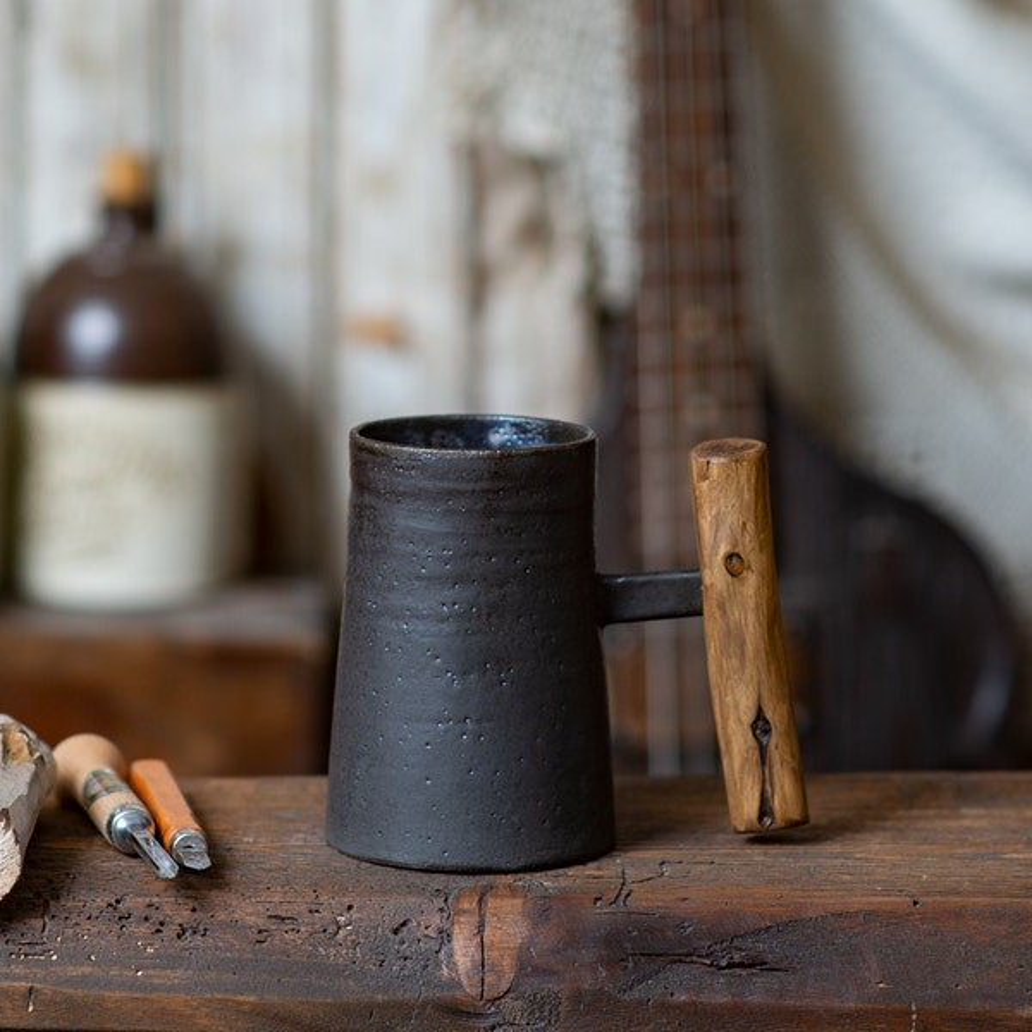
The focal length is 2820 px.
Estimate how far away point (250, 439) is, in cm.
165.9
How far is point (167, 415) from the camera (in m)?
1.567
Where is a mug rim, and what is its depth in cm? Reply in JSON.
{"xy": [456, 420], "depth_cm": 98.4}
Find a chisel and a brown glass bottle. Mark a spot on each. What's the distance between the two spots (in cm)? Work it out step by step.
Chisel: pixel (109, 798), depth ≈ 94.9 cm
Brown glass bottle: pixel (124, 420), depth ≈ 155.7 cm
Gap in the image plane ≈ 16.8 cm
Depth gap = 155.7 - 94.9 = 60.8 cm
Straight-line distance = √(gap in the image plane² + depth gap²) = √(16.8² + 60.8²) = 63.1 cm
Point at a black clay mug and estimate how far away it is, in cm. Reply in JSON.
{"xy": [479, 649], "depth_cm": 91.9}
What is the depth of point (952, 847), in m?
0.949
